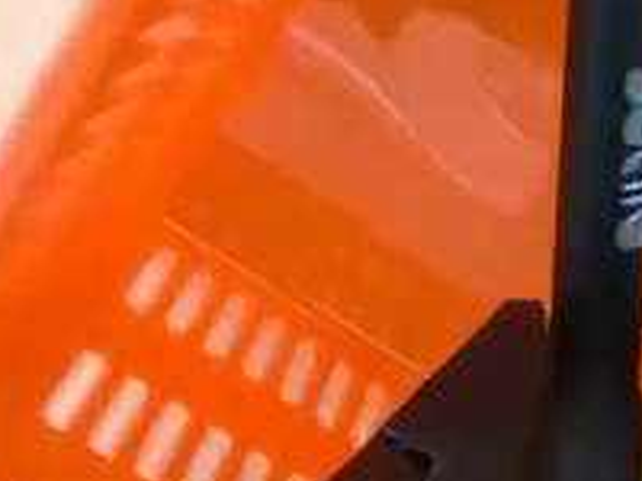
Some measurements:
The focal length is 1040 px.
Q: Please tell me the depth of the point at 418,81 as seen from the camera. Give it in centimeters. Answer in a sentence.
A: Its depth is about 15.6 cm.
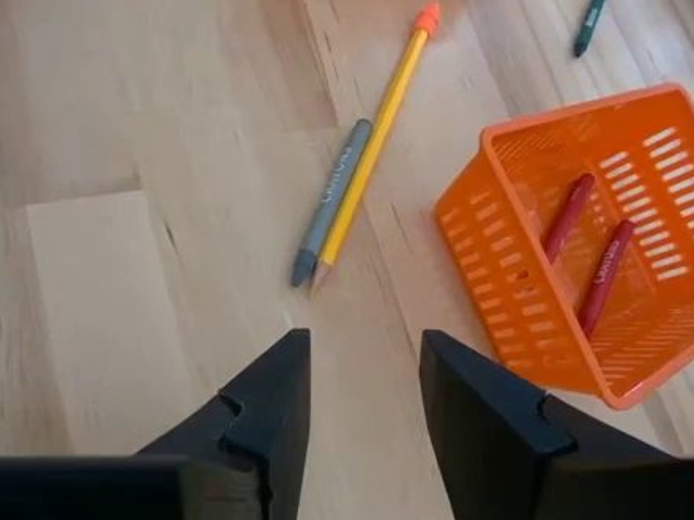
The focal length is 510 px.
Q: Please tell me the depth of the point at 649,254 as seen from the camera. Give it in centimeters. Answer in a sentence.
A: Its depth is about 29.4 cm.
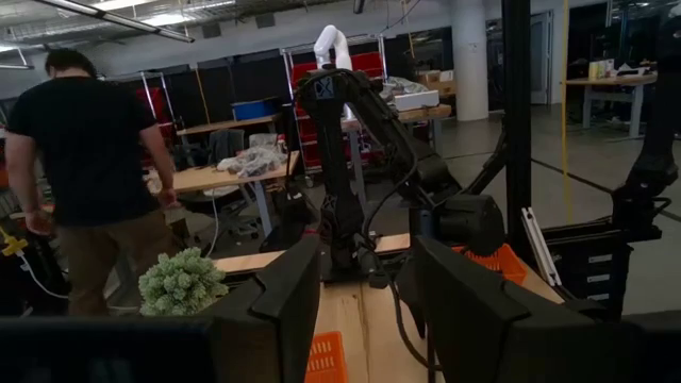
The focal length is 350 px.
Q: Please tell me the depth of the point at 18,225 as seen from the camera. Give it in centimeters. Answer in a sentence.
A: Its depth is about 217.1 cm.
